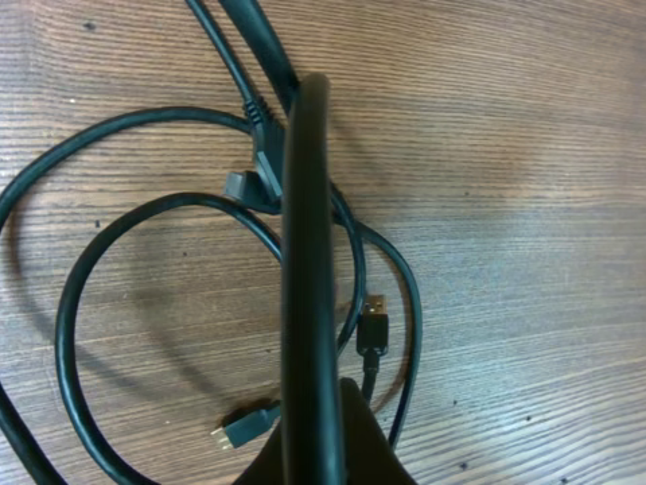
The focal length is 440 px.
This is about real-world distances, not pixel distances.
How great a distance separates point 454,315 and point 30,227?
21.1 centimetres

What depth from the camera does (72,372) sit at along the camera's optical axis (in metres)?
0.161

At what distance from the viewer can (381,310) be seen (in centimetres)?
23.0

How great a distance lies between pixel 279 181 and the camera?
18.6cm

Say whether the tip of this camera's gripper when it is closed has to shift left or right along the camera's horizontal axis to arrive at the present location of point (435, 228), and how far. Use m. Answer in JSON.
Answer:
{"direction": "right", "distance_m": 0.060}

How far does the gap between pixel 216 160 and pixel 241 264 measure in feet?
0.155

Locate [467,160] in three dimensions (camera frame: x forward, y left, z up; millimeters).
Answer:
(238, -80, 45)

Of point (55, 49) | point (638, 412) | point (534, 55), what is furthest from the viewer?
point (638, 412)

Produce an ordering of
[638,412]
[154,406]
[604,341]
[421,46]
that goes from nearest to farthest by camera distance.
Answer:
1. [154,406]
2. [421,46]
3. [604,341]
4. [638,412]

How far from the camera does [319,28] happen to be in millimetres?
198

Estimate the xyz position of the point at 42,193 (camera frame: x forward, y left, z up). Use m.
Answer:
(0.168, 0.107, 0.019)

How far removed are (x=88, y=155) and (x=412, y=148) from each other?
14.8cm

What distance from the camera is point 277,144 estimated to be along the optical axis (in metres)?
0.188

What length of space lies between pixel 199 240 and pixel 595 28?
0.264 metres

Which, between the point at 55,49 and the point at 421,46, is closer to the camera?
the point at 55,49

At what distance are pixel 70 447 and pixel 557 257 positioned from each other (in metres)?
0.284

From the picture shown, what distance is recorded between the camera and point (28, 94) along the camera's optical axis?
162 mm

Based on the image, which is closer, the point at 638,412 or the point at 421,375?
the point at 421,375

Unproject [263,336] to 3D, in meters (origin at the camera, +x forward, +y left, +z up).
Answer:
(0.209, 0.028, -0.045)

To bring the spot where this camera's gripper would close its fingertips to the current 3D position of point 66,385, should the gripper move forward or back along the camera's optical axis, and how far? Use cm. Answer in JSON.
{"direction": "forward", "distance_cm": 6.5}

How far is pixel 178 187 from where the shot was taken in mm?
186

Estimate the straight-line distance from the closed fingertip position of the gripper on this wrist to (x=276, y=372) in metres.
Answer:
0.125

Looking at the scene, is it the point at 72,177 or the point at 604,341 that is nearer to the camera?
the point at 72,177

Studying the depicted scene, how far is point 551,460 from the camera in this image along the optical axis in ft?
0.998

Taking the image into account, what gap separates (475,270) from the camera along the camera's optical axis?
0.252m

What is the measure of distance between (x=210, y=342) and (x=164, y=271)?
0.039 meters

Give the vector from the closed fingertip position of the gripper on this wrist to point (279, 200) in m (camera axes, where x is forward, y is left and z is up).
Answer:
(0.100, 0.021, 0.053)
